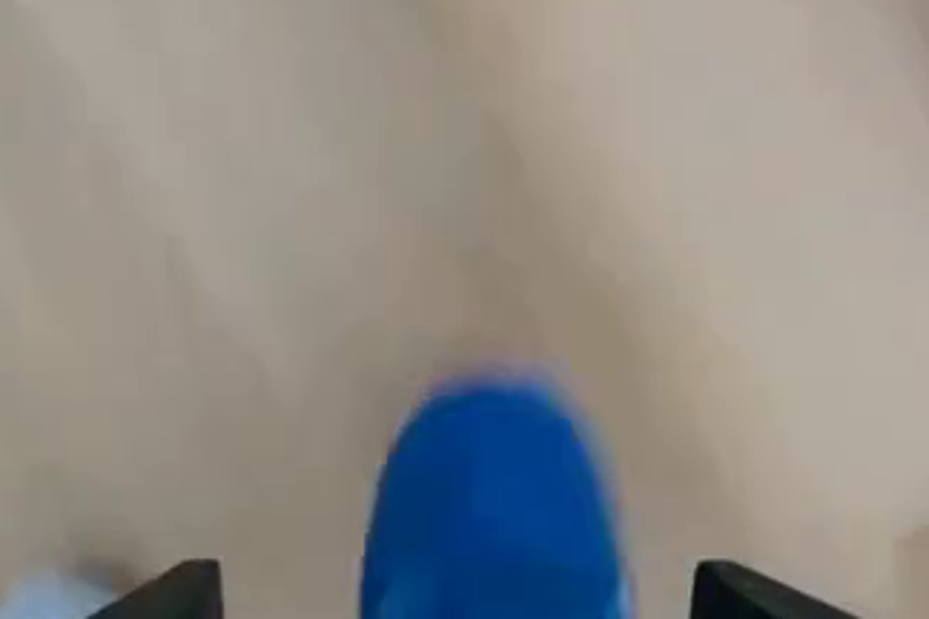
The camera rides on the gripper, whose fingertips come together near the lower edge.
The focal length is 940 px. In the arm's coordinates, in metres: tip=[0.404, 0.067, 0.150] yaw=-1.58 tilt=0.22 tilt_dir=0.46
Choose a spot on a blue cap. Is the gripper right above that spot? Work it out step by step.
Blue cap: pixel (494, 617)
Going straight down, the gripper lands at: (474, 531)
Error right in the image: about 0.003 m
Error up in the image: about -0.012 m
Image right, in the arm's axes = (cos(yaw), sin(yaw)) = (cos(-1.58), sin(-1.58)) = (-0.009, -1.000)
Image up, in the arm's axes = (-sin(yaw), cos(yaw)) = (1.000, -0.009)
Move = error right * image right + error up * image up = 0.003 * (-0.009, -1.000) + (-0.012) * (1.000, -0.009) = (-0.012, -0.003) m
New position = tip + move = (0.404, 0.067) + (-0.012, -0.003) = (0.392, 0.064) m
Distance to move = sqrt((-0.012)^2 + (-0.003)^2) = 0.012 m
Lined up (within 0.02 m)? 0.012 < 0.02, so yes
